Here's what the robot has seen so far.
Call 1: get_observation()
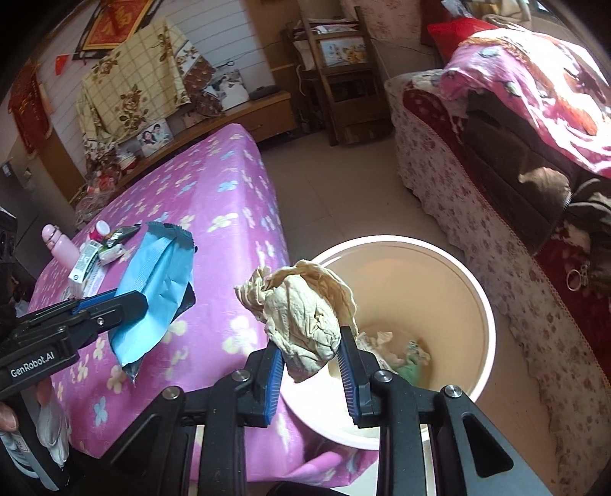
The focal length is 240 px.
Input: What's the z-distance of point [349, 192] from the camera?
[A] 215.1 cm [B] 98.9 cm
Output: [B]
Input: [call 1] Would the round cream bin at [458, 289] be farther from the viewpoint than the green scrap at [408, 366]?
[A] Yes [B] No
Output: [B]
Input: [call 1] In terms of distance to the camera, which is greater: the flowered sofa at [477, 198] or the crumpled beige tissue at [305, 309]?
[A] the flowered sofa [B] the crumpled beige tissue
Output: [A]
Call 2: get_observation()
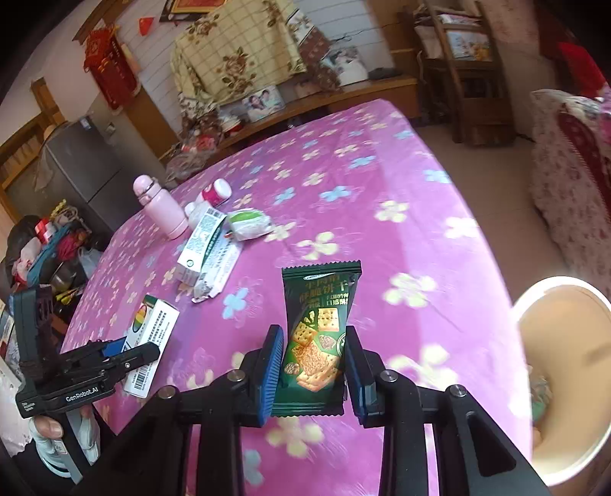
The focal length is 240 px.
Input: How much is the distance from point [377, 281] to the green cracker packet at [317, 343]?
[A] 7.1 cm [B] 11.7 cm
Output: [B]
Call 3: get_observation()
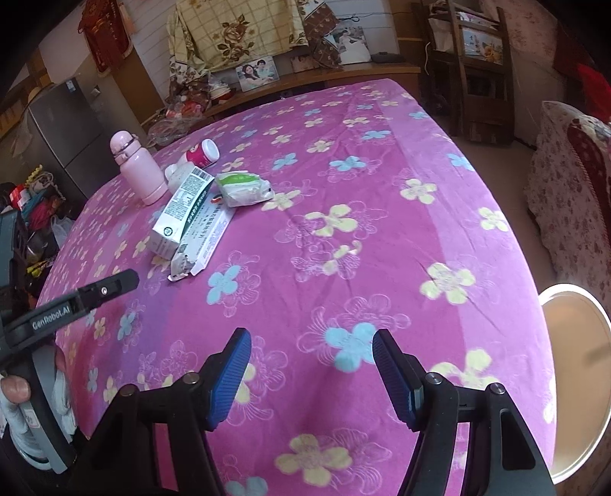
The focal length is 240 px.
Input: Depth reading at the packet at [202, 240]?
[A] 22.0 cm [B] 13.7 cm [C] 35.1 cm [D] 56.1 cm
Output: [A]
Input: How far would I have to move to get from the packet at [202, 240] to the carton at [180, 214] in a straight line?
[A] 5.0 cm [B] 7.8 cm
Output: [A]
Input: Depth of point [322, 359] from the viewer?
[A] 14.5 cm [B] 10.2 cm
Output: [A]
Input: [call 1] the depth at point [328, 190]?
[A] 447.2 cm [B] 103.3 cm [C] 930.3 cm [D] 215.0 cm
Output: [B]
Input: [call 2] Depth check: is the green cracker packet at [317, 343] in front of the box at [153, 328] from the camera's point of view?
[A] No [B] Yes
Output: [B]
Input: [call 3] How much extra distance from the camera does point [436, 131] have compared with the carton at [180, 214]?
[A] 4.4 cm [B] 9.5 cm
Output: [A]
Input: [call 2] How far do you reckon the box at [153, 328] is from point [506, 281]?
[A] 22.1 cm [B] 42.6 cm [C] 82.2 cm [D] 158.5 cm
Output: [C]
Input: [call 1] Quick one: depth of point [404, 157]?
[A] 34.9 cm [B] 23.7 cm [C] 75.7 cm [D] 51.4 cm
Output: [C]
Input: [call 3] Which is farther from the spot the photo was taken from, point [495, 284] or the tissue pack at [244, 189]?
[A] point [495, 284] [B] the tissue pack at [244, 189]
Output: [B]
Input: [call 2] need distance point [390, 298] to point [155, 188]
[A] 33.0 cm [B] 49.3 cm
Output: [B]
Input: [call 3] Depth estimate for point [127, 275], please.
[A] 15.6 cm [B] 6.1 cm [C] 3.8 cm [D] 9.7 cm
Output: [A]
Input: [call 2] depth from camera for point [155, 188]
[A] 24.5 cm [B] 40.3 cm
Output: [B]
